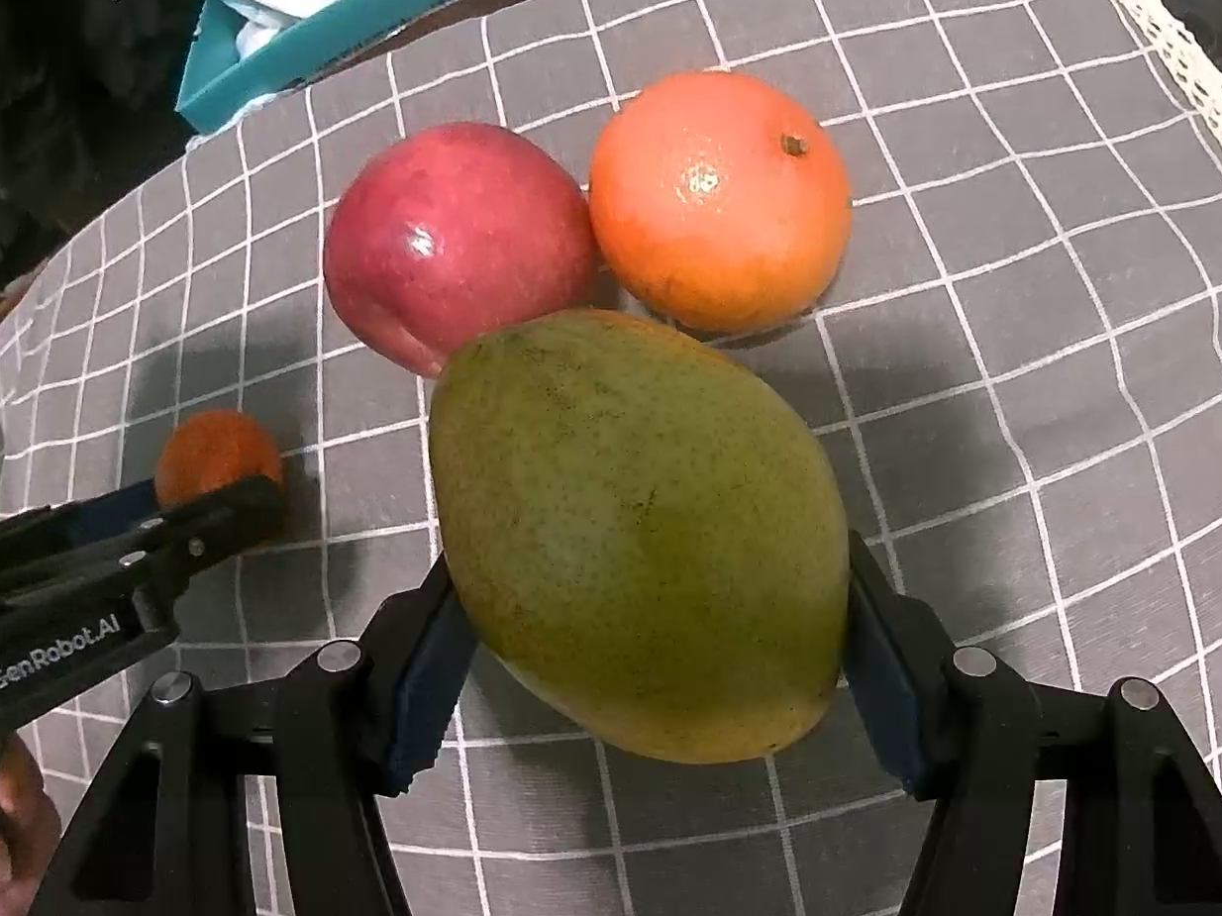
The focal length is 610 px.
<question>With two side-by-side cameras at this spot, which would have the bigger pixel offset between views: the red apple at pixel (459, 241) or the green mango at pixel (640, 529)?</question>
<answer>The green mango</answer>
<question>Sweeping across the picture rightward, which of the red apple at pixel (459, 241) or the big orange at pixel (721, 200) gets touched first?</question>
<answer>The red apple</answer>
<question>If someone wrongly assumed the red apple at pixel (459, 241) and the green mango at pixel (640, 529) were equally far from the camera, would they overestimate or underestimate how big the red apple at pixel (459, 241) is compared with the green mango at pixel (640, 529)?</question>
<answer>Underestimate</answer>
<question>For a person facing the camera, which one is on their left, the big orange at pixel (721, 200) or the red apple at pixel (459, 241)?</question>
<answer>The big orange</answer>
